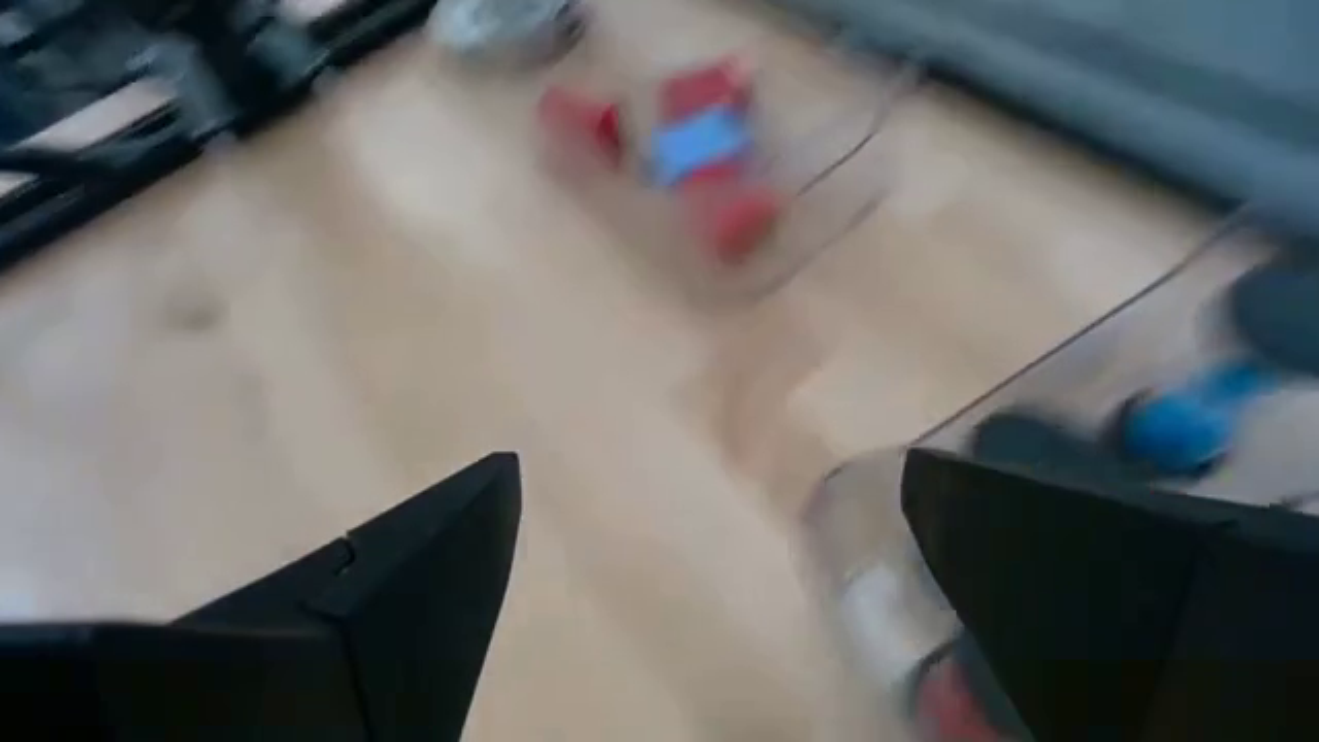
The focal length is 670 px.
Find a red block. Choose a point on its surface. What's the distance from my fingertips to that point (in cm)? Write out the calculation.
Where the fingertips would meet: at (721, 484), depth ~ 10.9 cm
Red block: at (580, 116), depth ~ 44.6 cm
Forward = object depth - fingertip depth = 44.6 - 10.9 = 33.7 cm
Right of the fingertips ~ -6.1 cm
Down from the fingertips ~ -18.7 cm
Straight-line distance = sqrt(forward**2 + right**2 + down**2) = sqrt(33.7**2 + (-6.1)**2 + (-18.7)**2) = 39.0 cm
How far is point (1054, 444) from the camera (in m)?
0.22
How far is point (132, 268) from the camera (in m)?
0.52
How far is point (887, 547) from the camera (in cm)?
31.5
